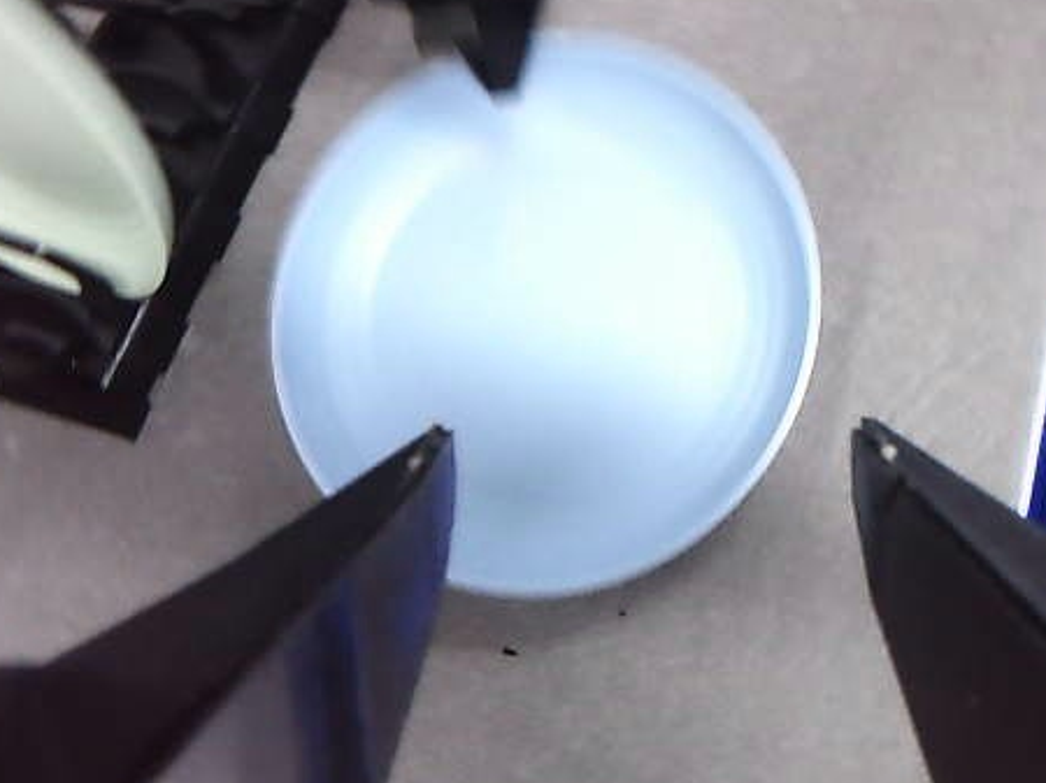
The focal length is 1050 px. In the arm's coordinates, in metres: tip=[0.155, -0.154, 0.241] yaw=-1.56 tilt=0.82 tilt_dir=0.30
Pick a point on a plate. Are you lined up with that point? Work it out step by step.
Plate: pixel (561, 273)
Spot straight below the gripper: (881, 616)
Offset right in the image ≈ -0.103 m
Offset up in the image ≈ 0.123 m
Image right, in the arm's axes = (cos(yaw), sin(yaw)) = (cos(-1.56), sin(-1.56)) = (0.011, -1.000)
Image up, in the arm's axes = (-sin(yaw), cos(yaw)) = (1.000, 0.011)
Move = offset right × image right + offset up × image up = -0.103 × (0.011, -1.000) + 0.123 × (1.000, 0.011) = (0.122, 0.104) m
Target = tip + move = (0.155, -0.154) + (0.122, 0.104) = (0.277, -0.050) m
Length of the move = √(0.122² + 0.104²) = 0.160 m
Lined up (within 0.02 m)? 0.160 ≥ 0.02, so no
